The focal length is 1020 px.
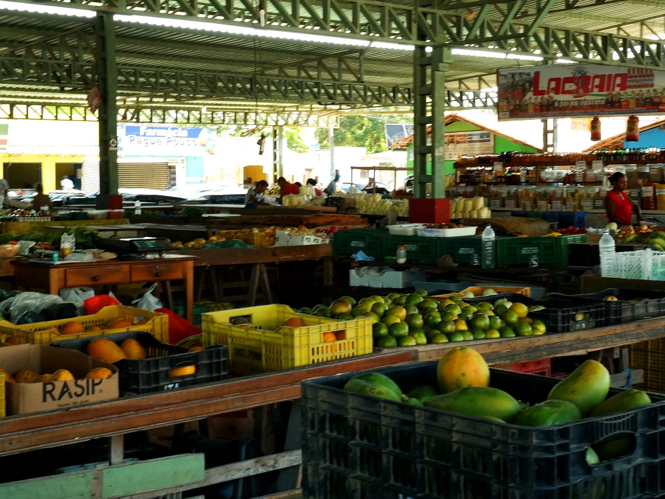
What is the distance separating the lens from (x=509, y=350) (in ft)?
15.7

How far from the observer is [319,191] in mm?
25045

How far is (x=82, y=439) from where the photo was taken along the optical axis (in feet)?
11.3

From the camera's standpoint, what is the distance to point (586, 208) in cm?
1556

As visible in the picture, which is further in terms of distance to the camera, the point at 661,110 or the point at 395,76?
the point at 395,76

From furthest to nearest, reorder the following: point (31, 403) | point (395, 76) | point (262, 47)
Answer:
point (395, 76) → point (262, 47) → point (31, 403)

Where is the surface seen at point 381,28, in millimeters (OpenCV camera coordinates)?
(802, -3641, 16883)

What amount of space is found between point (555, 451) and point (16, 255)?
756cm

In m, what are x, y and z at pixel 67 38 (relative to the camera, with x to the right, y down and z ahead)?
(-5.44, -4.32, 20.81)

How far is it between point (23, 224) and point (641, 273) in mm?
7748

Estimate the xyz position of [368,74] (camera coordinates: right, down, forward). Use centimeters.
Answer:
(97, -472, 2766)

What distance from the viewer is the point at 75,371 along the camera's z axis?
148 inches

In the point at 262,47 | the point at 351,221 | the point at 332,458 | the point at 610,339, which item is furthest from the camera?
the point at 262,47

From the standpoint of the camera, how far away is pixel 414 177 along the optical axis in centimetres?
1622

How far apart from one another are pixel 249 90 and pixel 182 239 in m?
15.0

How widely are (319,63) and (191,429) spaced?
68.5 feet

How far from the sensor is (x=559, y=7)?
17588mm

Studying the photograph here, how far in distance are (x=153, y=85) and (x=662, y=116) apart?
13.9m

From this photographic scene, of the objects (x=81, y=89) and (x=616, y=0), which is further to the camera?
(x=81, y=89)

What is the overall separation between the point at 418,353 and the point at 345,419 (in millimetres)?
2400

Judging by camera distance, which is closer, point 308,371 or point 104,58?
point 308,371

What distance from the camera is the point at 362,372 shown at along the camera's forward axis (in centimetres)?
225

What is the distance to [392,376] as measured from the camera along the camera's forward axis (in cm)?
245
